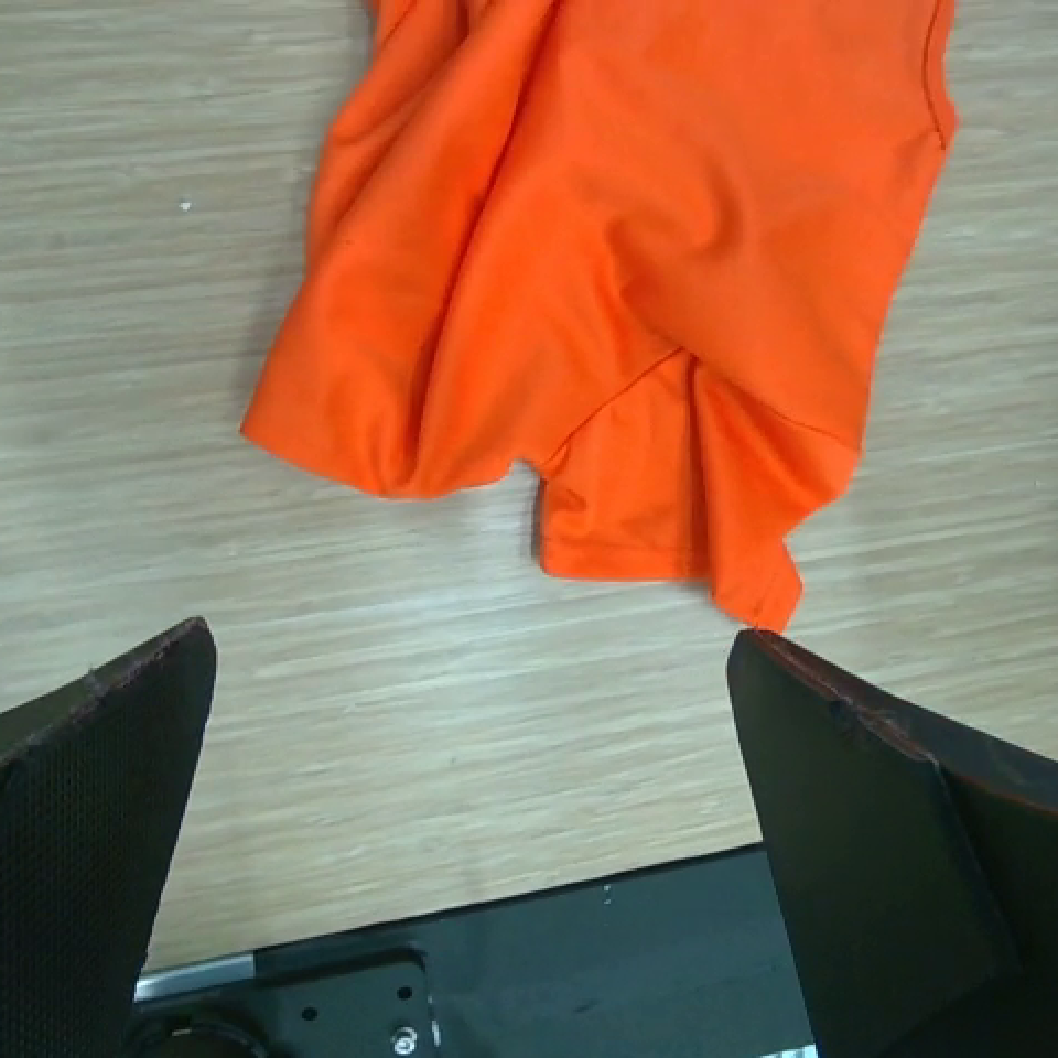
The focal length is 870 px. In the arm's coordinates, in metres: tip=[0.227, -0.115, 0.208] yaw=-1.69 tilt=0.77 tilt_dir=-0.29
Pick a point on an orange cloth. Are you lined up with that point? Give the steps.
Orange cloth: at (616, 225)
Spot straight below the gripper: (400, 518)
Offset right in the image ≈ 0.080 m
Offset up in the image ≈ 0.110 m
Image right, in the arm's axes = (cos(yaw), sin(yaw)) = (cos(-1.69), sin(-1.69)) = (-0.119, -0.993)
Image up, in the arm's axes = (-sin(yaw), cos(yaw)) = (0.993, -0.119)
Move = offset right · image right + offset up · image up = 0.080 · (-0.119, -0.993) + 0.110 · (0.993, -0.119) = (0.100, -0.093) m
Target = tip + move = (0.227, -0.115) + (0.100, -0.093) = (0.327, -0.208) m
Length of the move = √(0.100² + (-0.093)²) = 0.137 m
Lined up (within 0.02 m)? 0.137 ≥ 0.02, so no
